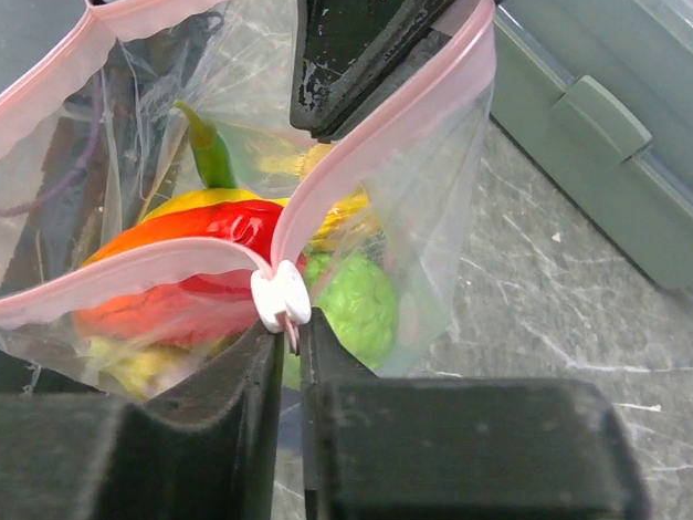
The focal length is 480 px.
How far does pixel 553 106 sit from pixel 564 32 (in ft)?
0.237

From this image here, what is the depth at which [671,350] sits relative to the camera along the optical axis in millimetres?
561

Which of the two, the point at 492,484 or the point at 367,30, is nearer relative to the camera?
the point at 492,484

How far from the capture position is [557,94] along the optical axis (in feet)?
1.690

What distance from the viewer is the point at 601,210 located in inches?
22.47

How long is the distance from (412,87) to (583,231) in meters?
0.552

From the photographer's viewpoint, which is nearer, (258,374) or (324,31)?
(258,374)

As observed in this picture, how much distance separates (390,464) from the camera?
0.031 m

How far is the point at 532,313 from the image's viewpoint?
0.532 m

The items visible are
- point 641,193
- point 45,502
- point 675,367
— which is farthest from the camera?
point 675,367

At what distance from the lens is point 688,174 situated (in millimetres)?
489

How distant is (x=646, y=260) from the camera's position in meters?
0.571

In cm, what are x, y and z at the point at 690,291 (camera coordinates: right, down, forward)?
(40.9, 3.8, 59.9)

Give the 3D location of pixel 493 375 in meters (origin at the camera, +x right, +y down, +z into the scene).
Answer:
(0.147, 0.116, 0.493)

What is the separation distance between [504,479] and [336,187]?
0.094 metres

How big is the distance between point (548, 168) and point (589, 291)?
153 mm

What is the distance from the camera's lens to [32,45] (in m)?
0.489

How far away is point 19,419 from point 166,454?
0.042 ft

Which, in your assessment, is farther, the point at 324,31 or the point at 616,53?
the point at 616,53

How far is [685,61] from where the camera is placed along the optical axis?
442 millimetres

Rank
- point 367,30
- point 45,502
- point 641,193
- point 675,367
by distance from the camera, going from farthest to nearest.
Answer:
point 675,367 > point 641,193 > point 367,30 > point 45,502

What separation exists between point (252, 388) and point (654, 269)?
0.612m

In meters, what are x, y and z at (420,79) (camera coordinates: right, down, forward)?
(0.016, -0.040, 0.107)
